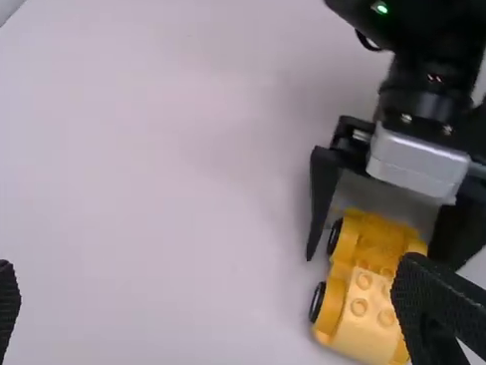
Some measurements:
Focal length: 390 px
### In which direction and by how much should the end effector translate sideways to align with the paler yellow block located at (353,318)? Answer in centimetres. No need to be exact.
Close to 9 cm to the right.

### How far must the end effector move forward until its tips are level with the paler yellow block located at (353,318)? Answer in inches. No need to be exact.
3 in forward.

